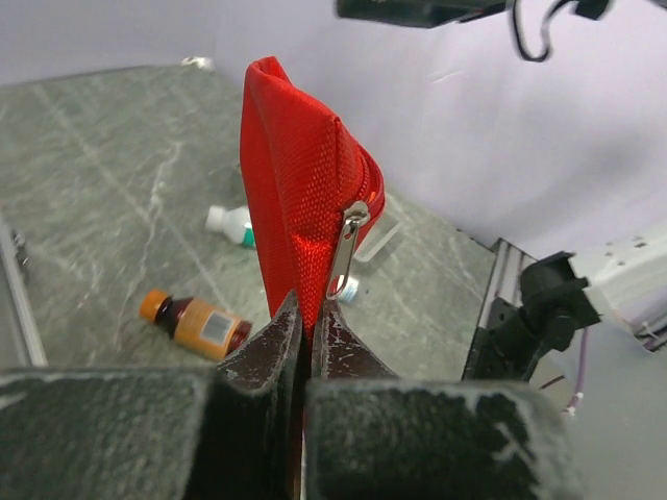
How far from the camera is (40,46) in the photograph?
579 mm

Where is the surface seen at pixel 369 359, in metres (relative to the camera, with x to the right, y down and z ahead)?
(0.008, 0.023, 0.086)

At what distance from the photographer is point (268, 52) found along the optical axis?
2.676ft

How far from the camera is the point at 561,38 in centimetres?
59.2

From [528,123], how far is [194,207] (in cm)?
54.1

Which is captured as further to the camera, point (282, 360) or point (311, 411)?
point (282, 360)

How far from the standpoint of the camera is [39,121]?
0.530 metres

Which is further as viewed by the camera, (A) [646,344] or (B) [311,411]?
(A) [646,344]

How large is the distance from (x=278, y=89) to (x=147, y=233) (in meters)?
0.386

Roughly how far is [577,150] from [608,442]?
429 mm

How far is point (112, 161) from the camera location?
52.7 cm

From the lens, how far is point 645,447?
0.522 m

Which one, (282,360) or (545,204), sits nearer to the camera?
(282,360)

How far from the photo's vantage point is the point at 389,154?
0.799 m

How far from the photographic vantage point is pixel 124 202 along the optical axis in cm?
48.5

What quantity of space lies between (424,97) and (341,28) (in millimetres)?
195

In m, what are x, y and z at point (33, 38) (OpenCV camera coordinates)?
(-0.418, -0.301, 0.566)

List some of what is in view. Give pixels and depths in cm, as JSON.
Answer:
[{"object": "brown bottle", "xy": [199, 322], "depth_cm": 36.2}, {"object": "red pouch", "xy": [297, 177], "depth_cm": 12.1}]
